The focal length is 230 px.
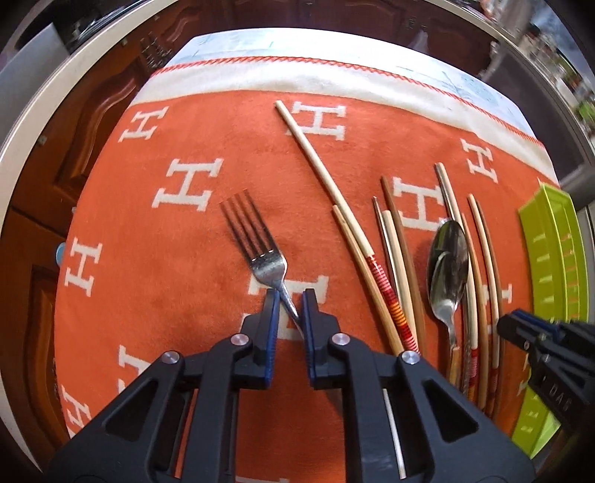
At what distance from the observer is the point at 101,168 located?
6.44 inches

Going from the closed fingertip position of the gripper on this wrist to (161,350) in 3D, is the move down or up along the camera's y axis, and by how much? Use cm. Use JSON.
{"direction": "down", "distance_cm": 4.1}

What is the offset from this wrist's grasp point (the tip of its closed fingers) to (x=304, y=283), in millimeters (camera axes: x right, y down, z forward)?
(7, -6, 3)

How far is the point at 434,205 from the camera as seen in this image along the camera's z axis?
0.494 ft

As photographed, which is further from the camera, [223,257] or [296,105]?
[296,105]

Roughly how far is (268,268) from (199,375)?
0.079m

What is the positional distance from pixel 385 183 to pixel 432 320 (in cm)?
10.1

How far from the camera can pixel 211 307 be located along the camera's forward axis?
128mm

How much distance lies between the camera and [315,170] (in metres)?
0.157

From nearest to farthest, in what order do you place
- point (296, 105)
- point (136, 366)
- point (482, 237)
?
point (136, 366) < point (482, 237) < point (296, 105)

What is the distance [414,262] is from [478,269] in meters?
0.061

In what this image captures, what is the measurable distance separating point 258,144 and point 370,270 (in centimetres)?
12.1

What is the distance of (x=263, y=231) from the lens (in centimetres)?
14.3

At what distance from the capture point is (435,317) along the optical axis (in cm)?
12.4

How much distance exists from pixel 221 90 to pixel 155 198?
12.7 cm

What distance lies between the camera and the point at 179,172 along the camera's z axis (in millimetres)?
158

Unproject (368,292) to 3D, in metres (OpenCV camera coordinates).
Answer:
(0.046, 0.035, 0.131)

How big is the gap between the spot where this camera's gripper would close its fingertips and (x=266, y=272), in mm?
19

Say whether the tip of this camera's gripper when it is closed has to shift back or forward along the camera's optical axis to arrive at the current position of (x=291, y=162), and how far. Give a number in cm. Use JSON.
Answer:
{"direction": "forward", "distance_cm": 2.9}

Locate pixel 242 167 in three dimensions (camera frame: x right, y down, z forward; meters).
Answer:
(-0.036, -0.048, 0.159)

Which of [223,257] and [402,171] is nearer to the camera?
[223,257]

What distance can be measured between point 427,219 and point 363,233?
0.186 feet

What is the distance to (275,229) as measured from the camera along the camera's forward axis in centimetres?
14.4

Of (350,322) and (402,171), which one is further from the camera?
(402,171)

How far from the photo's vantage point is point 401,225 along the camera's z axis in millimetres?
141

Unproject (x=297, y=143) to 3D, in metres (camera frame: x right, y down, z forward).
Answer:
(0.004, -0.068, 0.165)

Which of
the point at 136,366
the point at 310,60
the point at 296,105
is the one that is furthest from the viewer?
the point at 310,60
